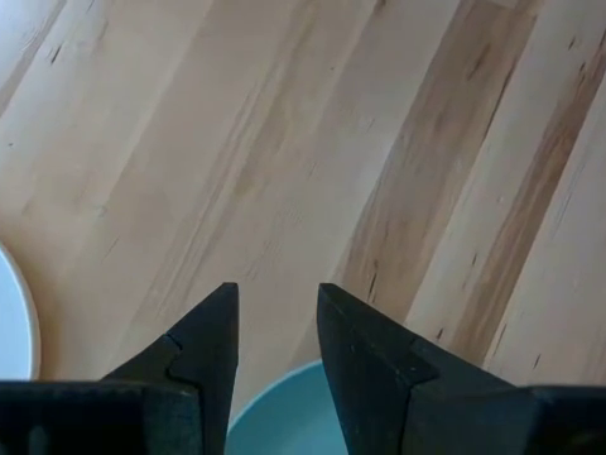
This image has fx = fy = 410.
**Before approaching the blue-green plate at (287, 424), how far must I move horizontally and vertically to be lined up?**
right 1.0 centimetres; down 10.7 centimetres

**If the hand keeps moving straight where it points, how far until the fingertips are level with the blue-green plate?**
6.4 centimetres

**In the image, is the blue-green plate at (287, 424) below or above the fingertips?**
below

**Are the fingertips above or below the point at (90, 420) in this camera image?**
above

